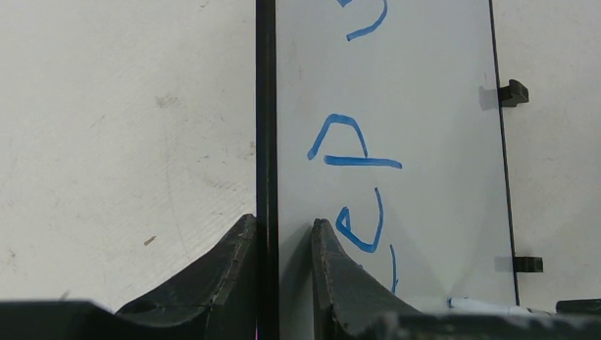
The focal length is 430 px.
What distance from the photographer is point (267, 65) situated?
139mm

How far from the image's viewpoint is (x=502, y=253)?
1.094 ft

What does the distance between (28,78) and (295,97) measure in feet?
1.20

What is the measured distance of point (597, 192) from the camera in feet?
1.25

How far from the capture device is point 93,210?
0.38 metres

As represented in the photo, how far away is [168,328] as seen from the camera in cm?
5.3

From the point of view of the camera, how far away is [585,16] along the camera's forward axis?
15.99 inches

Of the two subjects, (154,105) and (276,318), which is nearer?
(276,318)

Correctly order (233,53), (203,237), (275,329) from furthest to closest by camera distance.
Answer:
1. (233,53)
2. (203,237)
3. (275,329)

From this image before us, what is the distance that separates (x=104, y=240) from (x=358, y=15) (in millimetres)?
305

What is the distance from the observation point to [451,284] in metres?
0.24

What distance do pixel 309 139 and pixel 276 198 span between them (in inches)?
1.11

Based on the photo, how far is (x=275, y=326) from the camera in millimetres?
122

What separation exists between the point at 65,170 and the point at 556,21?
1.586 feet

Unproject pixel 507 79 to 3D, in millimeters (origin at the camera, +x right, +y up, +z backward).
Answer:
(194, 85, -398)

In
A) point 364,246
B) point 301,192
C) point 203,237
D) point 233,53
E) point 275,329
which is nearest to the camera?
point 275,329

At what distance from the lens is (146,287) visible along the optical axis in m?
0.37

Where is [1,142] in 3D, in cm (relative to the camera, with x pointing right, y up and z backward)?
(-27.8, 2.6, -39.1)

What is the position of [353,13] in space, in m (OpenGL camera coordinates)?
(0.023, 0.068, -0.186)

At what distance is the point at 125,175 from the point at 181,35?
0.467ft

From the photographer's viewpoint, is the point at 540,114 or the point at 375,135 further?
the point at 540,114

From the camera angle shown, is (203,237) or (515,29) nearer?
(203,237)
